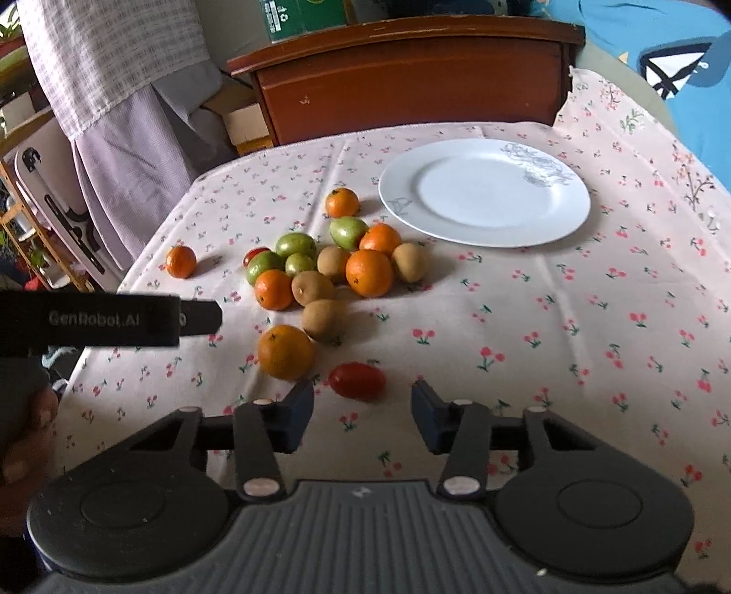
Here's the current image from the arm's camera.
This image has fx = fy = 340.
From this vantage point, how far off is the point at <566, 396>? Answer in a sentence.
The point at <566, 396> appears at a camera distance of 0.157 m.
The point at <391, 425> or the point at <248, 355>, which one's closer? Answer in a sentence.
Out of the point at <248, 355> and the point at <391, 425>, closest to the camera is the point at <391, 425>.
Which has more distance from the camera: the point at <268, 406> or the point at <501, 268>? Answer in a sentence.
When the point at <501, 268> and the point at <268, 406> are compared by camera distance, the farther is the point at <501, 268>.
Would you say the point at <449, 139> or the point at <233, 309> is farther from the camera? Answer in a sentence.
Between the point at <449, 139> and the point at <233, 309>, the object deeper in the scene is the point at <449, 139>.
